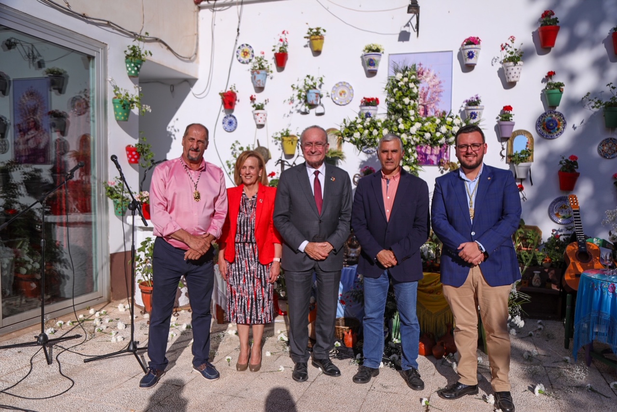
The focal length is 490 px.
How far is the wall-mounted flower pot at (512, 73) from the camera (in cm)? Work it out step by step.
Edge pixels: (512, 61), (512, 82)
Actual size ≈ 25.7 cm
Size in the image = 82 - 61 = 21 px
Depth = focal length · actual size / size in the image = 490 · 25.7 / 21 = 599.7 cm
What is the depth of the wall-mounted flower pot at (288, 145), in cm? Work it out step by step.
Edge pixels: (289, 135), (289, 158)
Actual size ≈ 32.3 cm
Size in the image = 158 - 135 = 23 px
Depth = focal length · actual size / size in the image = 490 · 32.3 / 23 = 688.1 cm
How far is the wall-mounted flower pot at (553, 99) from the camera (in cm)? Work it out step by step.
Edge pixels: (553, 89), (553, 108)
Actual size ≈ 22.5 cm
Size in the image = 108 - 89 = 19 px
Depth = focal length · actual size / size in the image = 490 · 22.5 / 19 = 580.3 cm
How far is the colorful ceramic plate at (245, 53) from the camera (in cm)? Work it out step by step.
Edge pixels: (245, 43), (245, 64)
Actual size ≈ 30.3 cm
Size in the image = 64 - 43 = 21 px
Depth = focal length · actual size / size in the image = 490 · 30.3 / 21 = 707.0 cm
